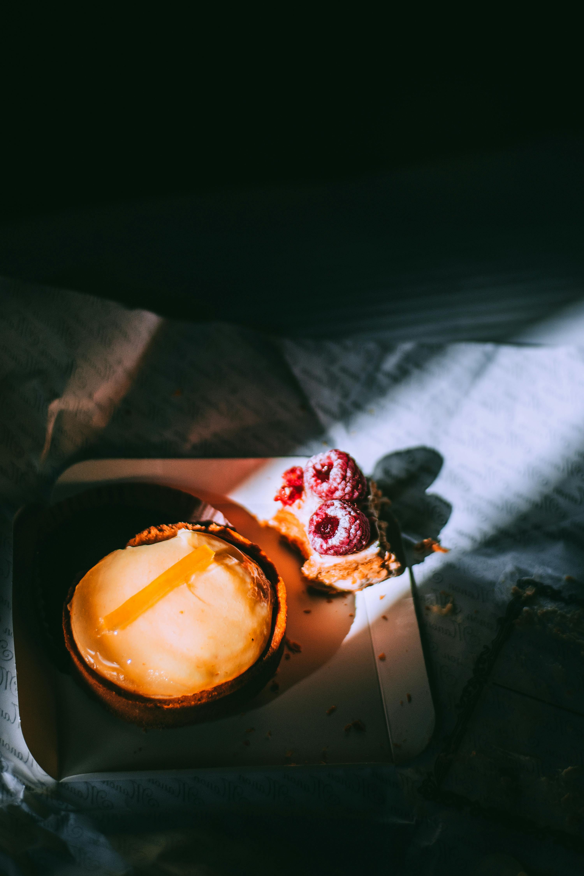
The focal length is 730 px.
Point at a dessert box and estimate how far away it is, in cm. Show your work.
Pixel: (308, 692)
Edges: (18, 646), (424, 667)
Span in the image = √((424 − 18)² + (667 − 646)²) = 407 px
Physical span ≈ 15.8 cm
Depth = focal length × physical span ÷ span in the image = 730 × 15.8 ÷ 407 = 28.3 cm
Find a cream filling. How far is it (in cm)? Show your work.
Pixel: (177, 622)
Edges: (72, 629), (271, 608)
Span in the image = √((271 − 72)² + (629 − 608)²) = 200 px
Physical span ≈ 7.2 cm
Depth = focal length × physical span ÷ span in the image = 730 × 7.2 ÷ 200 = 26.3 cm
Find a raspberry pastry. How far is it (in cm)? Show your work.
Pixel: (335, 522)
Edges: (305, 464), (367, 585)
Span in the image = √((367 − 305)² + (585 − 464)²) = 136 px
Physical span ≈ 5.5 cm
Depth = focal length × physical span ÷ span in the image = 730 × 5.5 ÷ 136 = 29.5 cm
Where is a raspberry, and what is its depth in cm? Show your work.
Pixel: (338, 528)
Edges: (308, 526), (370, 531)
Span in the image = √((370 − 308)² + (531 − 526)²) = 62 px
Physical span ≈ 2.4 cm
Depth = focal length × physical span ÷ span in the image = 730 × 2.4 ÷ 62 = 28.3 cm
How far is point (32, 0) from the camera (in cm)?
28.4
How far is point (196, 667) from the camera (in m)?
0.26
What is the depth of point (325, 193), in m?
0.38
